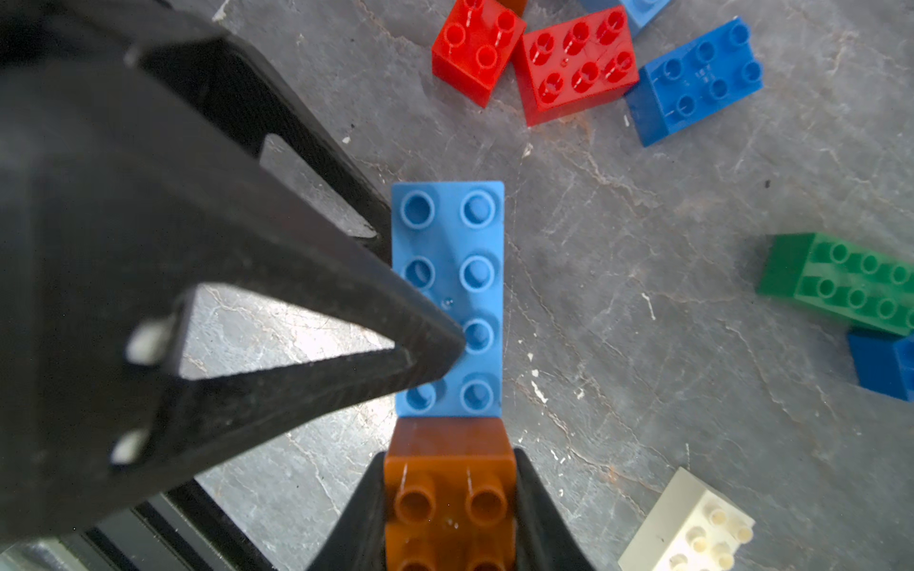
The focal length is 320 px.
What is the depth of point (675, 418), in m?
0.179
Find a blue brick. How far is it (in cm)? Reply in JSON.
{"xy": [709, 72], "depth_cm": 14.5}
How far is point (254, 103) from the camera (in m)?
0.092
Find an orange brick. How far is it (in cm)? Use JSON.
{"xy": [449, 460], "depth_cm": 7.7}
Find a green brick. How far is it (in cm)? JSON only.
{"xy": [823, 272], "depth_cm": 15.3}
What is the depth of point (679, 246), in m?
0.171
